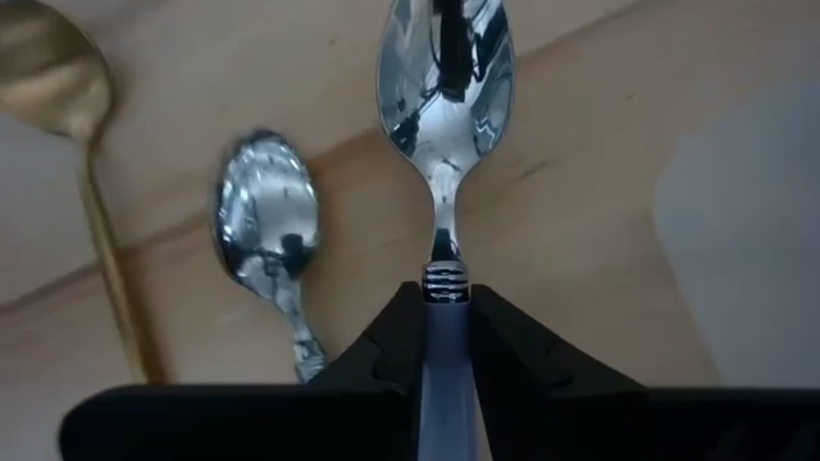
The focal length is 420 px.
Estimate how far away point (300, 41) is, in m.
0.126
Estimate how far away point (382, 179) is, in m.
0.125
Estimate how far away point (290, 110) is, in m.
0.127
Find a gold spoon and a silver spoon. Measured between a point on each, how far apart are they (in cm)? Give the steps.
Gold spoon: at (55, 77), depth ~ 12.6 cm
Silver spoon: at (265, 204), depth ~ 12.1 cm
Gap across the image ~ 7.8 cm
Depth gap = 12.6 - 12.1 = 0.5 cm
Distance = sqrt(gap across the image**2 + depth gap**2) = sqrt(7.8**2 + 0.5**2) = 7.8 cm
